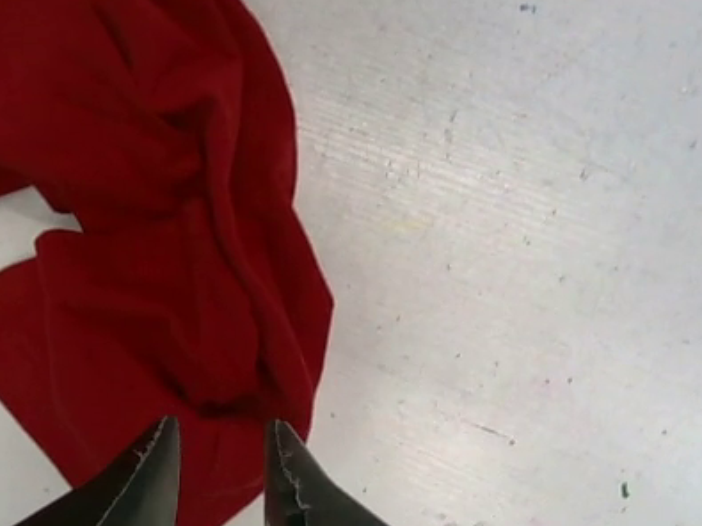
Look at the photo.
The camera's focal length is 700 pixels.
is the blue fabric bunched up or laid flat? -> The fabric is red, not blue, and it's bunched up with folds.
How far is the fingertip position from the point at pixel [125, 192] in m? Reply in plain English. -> About 0.19 metres from the point at pixel [125, 192].
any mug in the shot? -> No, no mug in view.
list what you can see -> A crumpled cloth, a pale scuffed surface, and two dark gripper fingers.
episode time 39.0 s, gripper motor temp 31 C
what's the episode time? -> The episode time is 39.0 s.
